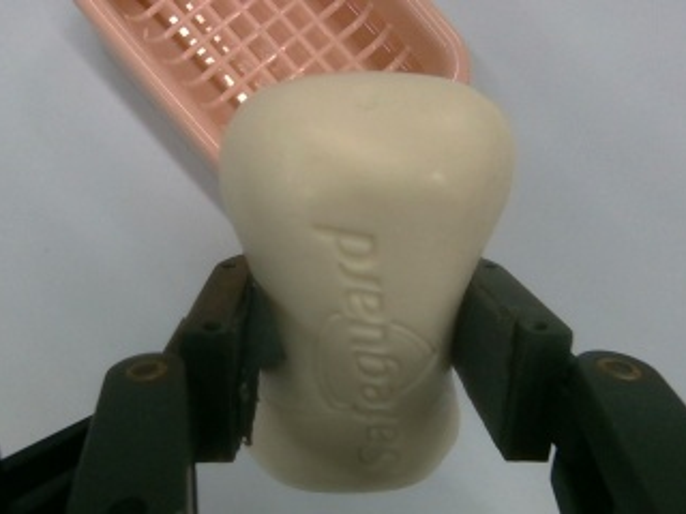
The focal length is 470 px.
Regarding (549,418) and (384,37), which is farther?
(384,37)

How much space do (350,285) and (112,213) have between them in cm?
12.0

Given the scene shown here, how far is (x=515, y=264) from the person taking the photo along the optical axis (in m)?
0.183

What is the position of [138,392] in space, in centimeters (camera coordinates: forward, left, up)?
(6.2, 2.8, -1.9)

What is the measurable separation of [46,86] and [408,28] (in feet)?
0.441

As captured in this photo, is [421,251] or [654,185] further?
[654,185]

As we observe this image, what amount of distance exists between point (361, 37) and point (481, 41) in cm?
4.7

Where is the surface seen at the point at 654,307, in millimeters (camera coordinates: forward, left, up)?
(190, -122, -20)

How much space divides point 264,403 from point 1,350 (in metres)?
0.123

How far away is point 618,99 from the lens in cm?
19.0

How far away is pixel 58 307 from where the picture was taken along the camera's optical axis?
0.527 ft

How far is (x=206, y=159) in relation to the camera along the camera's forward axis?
0.145 meters

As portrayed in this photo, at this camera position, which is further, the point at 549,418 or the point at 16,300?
the point at 16,300

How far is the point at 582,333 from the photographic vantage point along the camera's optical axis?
0.186 metres

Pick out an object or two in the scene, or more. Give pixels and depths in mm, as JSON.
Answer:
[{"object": "pink soap dish", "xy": [288, 54], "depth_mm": 169}]

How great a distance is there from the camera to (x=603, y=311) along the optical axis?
0.187m

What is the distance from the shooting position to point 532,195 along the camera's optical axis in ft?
0.606

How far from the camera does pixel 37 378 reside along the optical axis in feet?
0.522
